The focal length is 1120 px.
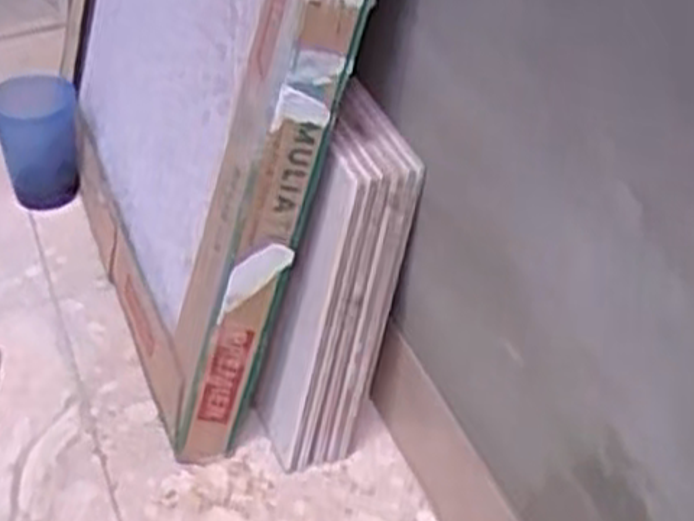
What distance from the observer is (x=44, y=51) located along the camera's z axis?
123.0cm

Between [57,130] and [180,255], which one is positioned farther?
[57,130]

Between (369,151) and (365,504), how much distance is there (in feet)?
0.836

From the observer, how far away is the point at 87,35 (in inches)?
40.14

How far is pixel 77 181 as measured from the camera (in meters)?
0.993

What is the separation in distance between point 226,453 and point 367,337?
136 mm

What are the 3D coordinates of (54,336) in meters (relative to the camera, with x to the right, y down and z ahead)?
(-0.229, 0.059, 0.894)

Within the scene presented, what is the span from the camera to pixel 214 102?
29.69 inches

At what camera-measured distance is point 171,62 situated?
2.719 ft

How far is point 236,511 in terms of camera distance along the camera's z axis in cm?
76.6

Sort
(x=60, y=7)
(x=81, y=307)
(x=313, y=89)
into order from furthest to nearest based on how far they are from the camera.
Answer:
(x=60, y=7) > (x=81, y=307) > (x=313, y=89)

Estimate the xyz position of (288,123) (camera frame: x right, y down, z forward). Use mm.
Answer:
(-34, -80, 653)

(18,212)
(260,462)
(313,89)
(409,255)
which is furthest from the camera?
(18,212)

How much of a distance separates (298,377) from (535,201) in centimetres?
26.4

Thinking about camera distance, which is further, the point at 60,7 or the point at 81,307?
the point at 60,7

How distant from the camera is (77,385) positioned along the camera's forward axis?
850 mm

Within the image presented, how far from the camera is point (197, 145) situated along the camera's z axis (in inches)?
30.98

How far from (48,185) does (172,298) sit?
0.241 metres

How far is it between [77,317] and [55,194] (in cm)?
14.2

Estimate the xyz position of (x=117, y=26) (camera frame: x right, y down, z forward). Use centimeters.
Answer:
(-19.0, -19.4, 93.7)

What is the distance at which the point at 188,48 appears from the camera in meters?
0.796

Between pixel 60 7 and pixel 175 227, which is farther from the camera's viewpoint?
pixel 60 7

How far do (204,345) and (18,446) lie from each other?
6.43 inches
